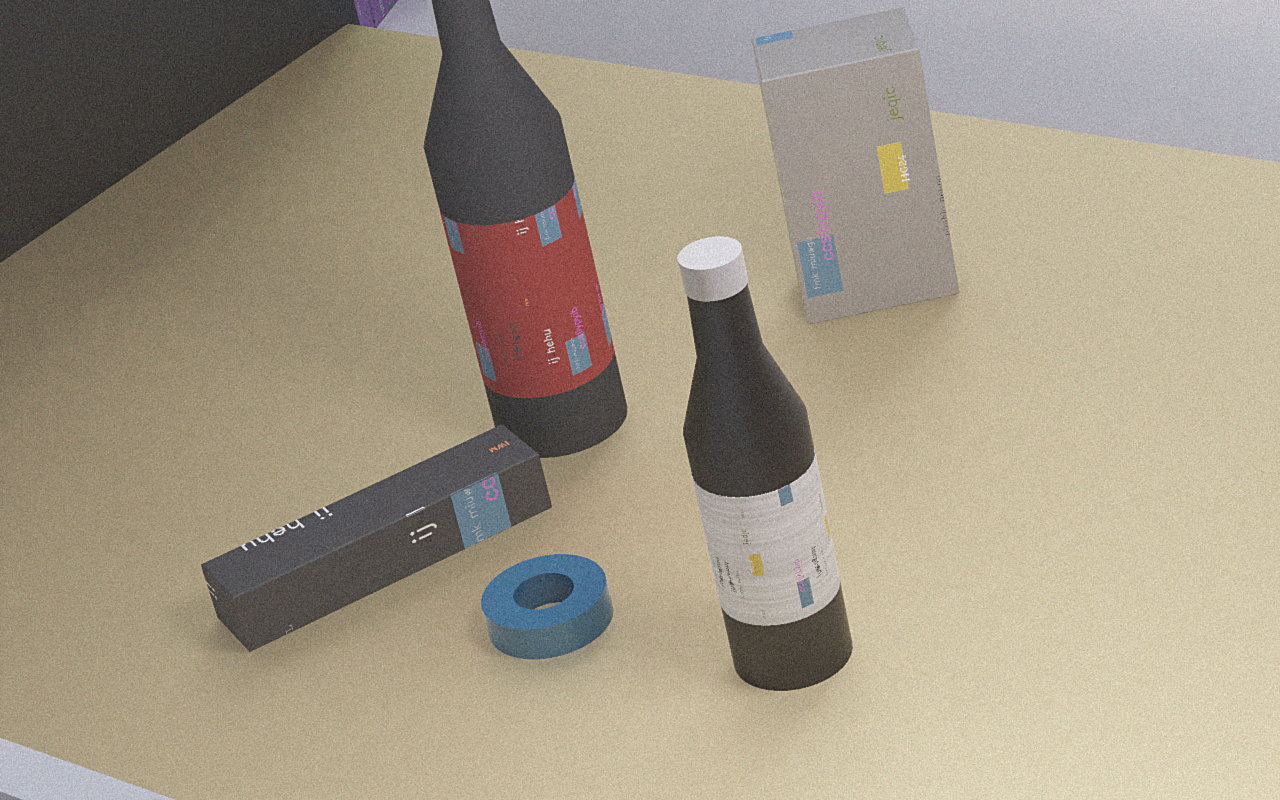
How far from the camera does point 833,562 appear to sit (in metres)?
1.586

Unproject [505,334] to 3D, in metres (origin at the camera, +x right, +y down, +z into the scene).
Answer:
(-0.074, -0.036, 1.788)

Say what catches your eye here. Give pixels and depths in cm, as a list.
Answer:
- bottle (758,487): 153.8 cm

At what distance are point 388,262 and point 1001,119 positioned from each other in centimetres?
44.0

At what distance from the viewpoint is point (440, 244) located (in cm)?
207.1

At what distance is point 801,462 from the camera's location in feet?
5.067

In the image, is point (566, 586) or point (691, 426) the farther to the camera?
point (566, 586)

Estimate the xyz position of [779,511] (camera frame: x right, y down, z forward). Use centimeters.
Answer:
(6.6, 5.3, 154.6)

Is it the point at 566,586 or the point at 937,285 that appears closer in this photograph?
the point at 566,586

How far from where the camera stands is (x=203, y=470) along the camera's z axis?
1888 millimetres

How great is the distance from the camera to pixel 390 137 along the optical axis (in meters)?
2.219

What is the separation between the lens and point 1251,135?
208.8 cm

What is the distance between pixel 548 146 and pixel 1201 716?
0.475 meters

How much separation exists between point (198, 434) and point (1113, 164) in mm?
576

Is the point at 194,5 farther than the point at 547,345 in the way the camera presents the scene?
Yes

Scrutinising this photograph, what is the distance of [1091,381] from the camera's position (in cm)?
178.5

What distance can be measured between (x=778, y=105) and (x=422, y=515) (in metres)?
0.308

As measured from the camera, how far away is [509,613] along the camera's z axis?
5.475 ft
